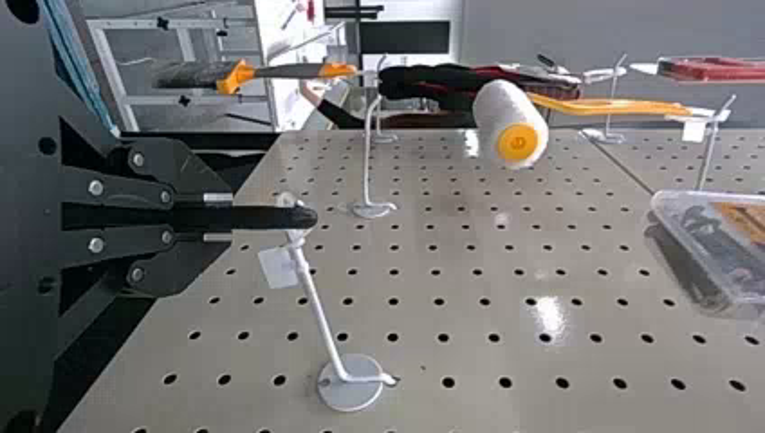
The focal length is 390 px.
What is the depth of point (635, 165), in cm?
42.3
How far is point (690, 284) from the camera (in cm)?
15.0
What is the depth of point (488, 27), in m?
4.300
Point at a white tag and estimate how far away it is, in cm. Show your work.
Pixel: (276, 264)
Edge pixels: (264, 272), (292, 264)
Apparent size = √((292 − 264)² + (272 − 264)²) = 29 px
Physical size ≈ 1.3 cm
Distance = focal length × physical size / apparent size = 390 × 1.3 / 29 = 17.5 cm
